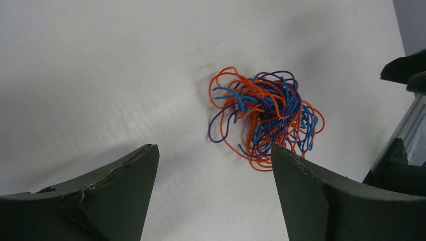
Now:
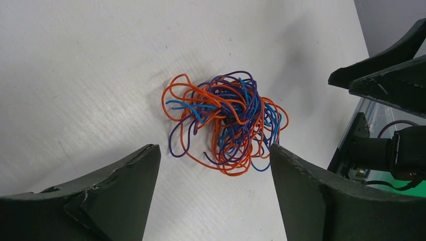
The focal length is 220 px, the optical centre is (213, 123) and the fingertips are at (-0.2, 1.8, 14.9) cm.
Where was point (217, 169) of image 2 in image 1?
[250, 162]
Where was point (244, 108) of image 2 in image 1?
[283, 104]
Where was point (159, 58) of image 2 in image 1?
[209, 52]
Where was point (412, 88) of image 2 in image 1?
out of view
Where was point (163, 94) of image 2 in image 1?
[210, 82]
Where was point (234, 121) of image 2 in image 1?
[272, 116]
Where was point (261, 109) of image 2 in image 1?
[300, 108]
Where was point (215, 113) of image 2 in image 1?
[255, 106]
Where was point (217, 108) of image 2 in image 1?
[258, 102]
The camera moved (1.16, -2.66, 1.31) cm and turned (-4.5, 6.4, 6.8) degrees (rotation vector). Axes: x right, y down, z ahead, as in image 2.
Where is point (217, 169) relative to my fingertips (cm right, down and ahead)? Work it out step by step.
Same point in image 1: (250, 162)
Lens distortion: small
Corrected for the turn = (250, 162) rotated by (4.5, -6.4, -6.8) degrees = (228, 141)
Shift in y = 141 - 169 = -28 px
Pixels from centre = 141 - 123 = 18 px
Depth = (focal length * move down - pixels from centre * move ahead) / shift = (220 * (-2.66) - 18 * 1.31) / (-28) = (-585.2 - 23.58) / (-28) = -608.78 / (-28) = 21.7 cm
Right of the camera = (x - centre x) * depth / focal length = (217 - 213) * 21.7 / 220 = 0.4 cm
Down from the camera = (y - centre y) * depth / focal length = (169 - 123) * 21.7 / 220 = 4.5 cm
From the fingertips = (right, down, depth) - fingertips = (0.4, 4.5, 21.7) - (-0.2, 1.8, 14.9) = (0.6, 2.7, 6.8) cm
Is that point where the fingertips would close? no
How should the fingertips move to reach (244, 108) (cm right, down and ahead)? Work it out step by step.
Same point in image 1: (283, 104)
Lens distortion: small
Corrected for the turn = (283, 104) rotated by (4.5, -6.4, -6.8) degrees = (254, 81)
Shift in y = 81 - 108 = -27 px
Pixels from centre = 81 - 123 = -42 px
Depth = (focal length * move down - pixels from centre * move ahead) / shift = (220 * (-2.66) - (-42) * 1.31) / (-27) = (-585.2 - (-55.02)) / (-27) = -530.18 / (-27) = 19.6 cm
Right of the camera = (x - centre x) * depth / focal length = (244 - 213) * 19.6 / 220 = 2.8 cm
Down from the camera = (y - centre y) * depth / focal length = (108 - 123) * 19.6 / 220 = -1.3 cm
From the fingertips = (right, down, depth) - fingertips = (2.8, -1.3, 19.6) - (-0.2, 1.8, 14.9) = (3.0, -3.1, 4.7) cm
Is that point where the fingertips would close? no
